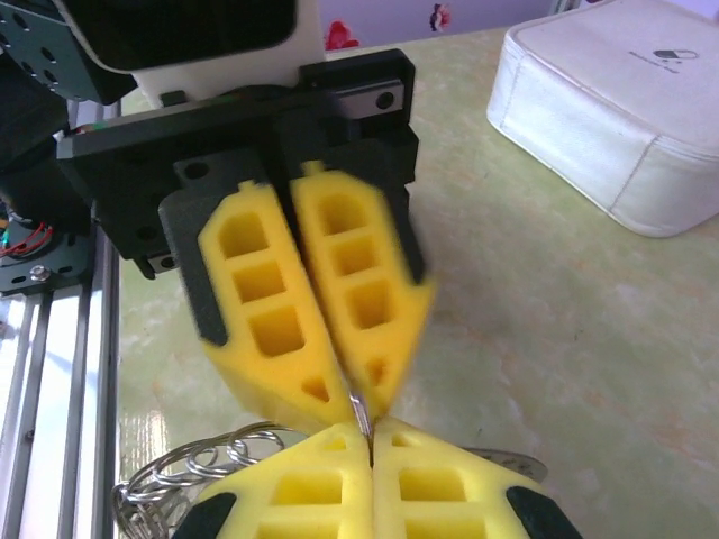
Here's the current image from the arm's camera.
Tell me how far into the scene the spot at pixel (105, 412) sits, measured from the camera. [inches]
11.7 in.

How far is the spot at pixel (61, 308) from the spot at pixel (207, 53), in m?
0.332 m.

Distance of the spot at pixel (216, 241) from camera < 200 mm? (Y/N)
Y.

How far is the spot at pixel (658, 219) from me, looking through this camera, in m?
0.380 m.

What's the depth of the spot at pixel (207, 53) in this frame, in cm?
10.1 cm.

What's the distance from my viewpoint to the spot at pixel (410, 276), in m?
0.104 m.

